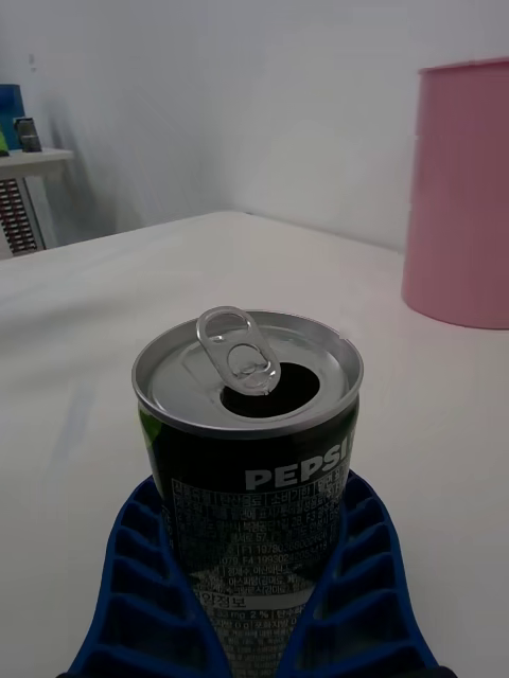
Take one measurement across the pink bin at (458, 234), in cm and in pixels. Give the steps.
Real size ≈ 22.1 cm
Opposite edges: (455, 66), (455, 323)
Apparent size = 323 - 66 = 257 px
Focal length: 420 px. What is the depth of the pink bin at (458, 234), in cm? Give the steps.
Distance from the camera = focal length × real size / apparent size = 420 × 22.1 / 257 = 36.1 cm
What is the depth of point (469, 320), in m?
0.403
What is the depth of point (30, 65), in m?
1.748
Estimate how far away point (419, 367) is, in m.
0.351
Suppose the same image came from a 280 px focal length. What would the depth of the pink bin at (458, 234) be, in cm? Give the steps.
Distance from the camera = focal length × real size / apparent size = 280 × 22.1 / 257 = 24.1 cm
